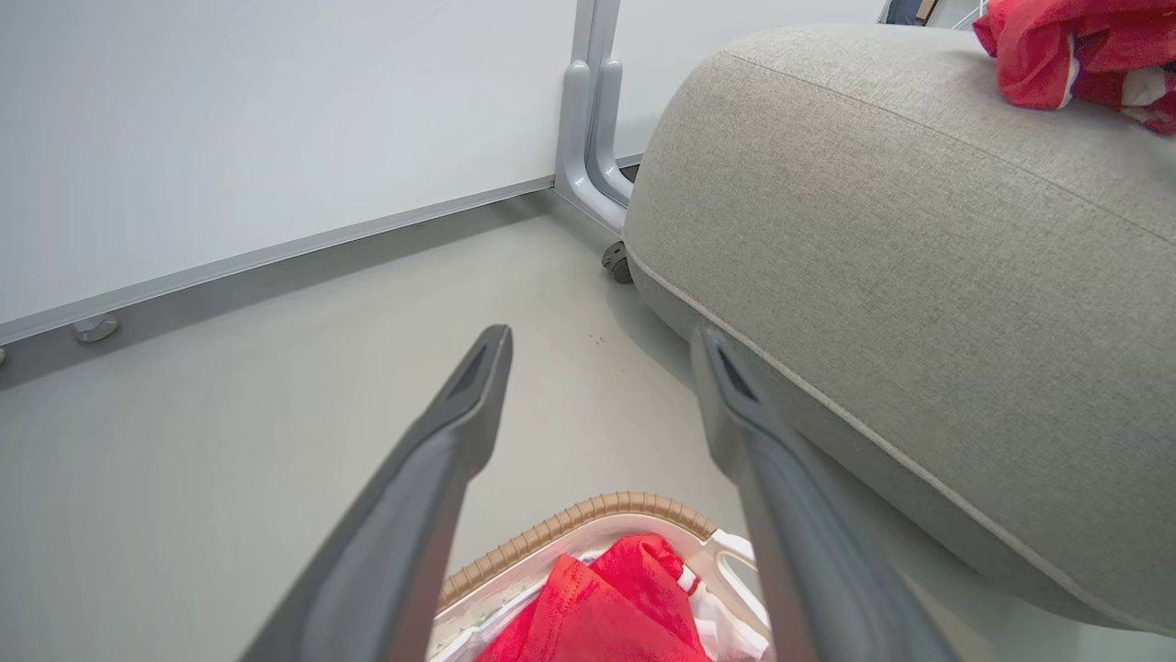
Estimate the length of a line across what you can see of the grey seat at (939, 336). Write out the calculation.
Physical size: about 31.6 cm
Opposite edges: (865, 482), (1053, 112)
Size in pixels = sqrt((1053 - 865)^2 + (482 - 112)^2) = 415 px
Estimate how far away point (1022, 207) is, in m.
0.264
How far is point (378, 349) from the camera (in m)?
0.484
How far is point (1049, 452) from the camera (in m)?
0.278
